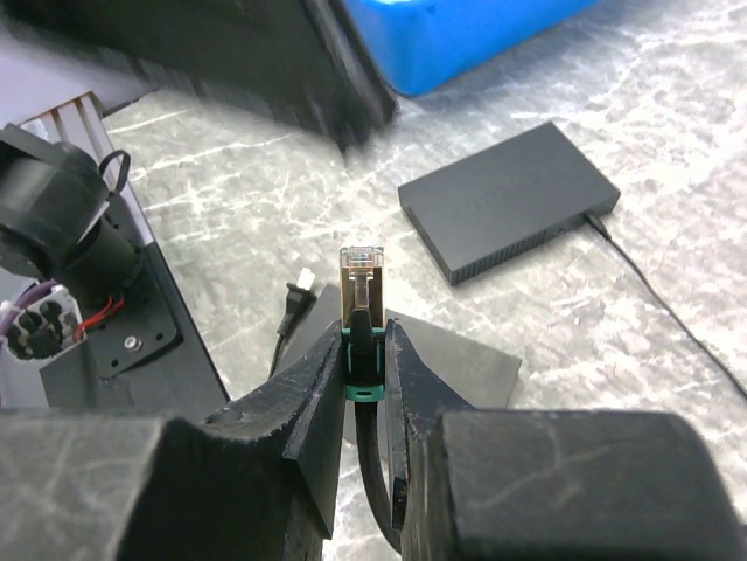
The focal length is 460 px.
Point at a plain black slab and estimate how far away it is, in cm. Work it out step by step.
Pixel: (488, 207)
Edge pixels: (423, 238), (587, 160)
Size in the image = √((587 - 423)² + (238 - 160)²) = 182 px
Real size ≈ 15.9 cm
Distance = focal length · real size / size in the image = 460 · 15.9 / 182 = 40.2 cm
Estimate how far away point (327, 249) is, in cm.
41.3
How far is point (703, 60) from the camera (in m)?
0.473
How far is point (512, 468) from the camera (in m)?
0.032
